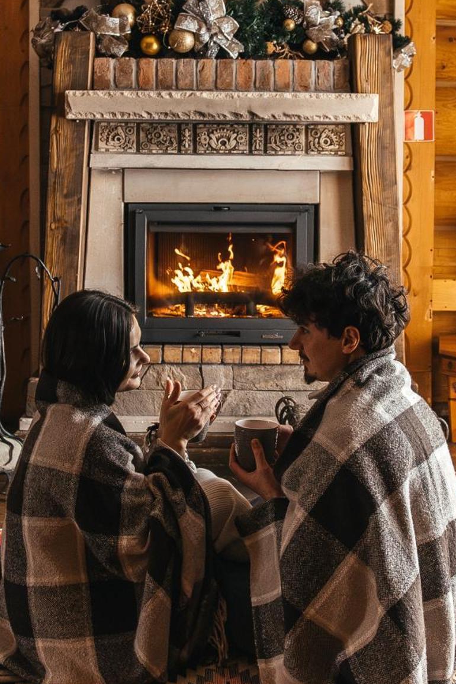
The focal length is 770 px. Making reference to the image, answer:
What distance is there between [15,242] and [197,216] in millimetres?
969

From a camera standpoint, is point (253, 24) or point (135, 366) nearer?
point (135, 366)

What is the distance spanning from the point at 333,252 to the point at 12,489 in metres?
2.14

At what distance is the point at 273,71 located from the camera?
3229 millimetres

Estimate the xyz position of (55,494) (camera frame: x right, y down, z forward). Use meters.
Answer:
(-0.33, 0.29, 1.52)

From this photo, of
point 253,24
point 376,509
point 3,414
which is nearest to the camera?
point 376,509

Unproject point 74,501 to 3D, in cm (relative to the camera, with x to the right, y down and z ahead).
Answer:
(-29, 30, 152)

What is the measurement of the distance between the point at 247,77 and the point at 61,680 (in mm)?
2431

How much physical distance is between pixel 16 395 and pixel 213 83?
5.79ft

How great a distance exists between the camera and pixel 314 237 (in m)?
3.38

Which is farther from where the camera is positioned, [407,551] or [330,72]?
[330,72]

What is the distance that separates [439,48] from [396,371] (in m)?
2.80

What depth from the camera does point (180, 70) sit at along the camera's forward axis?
3.20 m

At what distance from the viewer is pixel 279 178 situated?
10.9 ft

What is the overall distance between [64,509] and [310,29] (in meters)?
2.50

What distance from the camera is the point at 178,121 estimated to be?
3.21 meters

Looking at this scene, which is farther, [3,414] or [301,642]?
[3,414]

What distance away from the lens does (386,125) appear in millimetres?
3274

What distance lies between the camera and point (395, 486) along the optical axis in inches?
53.1

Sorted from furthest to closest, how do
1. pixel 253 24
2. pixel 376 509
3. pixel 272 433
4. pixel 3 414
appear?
pixel 3 414
pixel 253 24
pixel 272 433
pixel 376 509

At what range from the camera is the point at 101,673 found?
1640 mm

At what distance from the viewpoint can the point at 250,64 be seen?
10.5ft

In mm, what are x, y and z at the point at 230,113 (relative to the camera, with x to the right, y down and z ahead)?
(9, -970, 3183)
